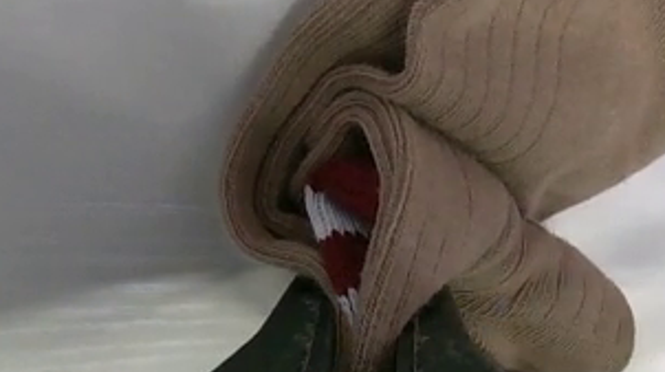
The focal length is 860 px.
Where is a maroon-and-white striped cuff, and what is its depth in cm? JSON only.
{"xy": [340, 197], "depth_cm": 12.2}
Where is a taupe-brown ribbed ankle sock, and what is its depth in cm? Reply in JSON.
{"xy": [624, 25], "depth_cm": 13.5}
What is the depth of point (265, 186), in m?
0.130
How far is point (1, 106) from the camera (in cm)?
10.7
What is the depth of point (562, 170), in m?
0.142
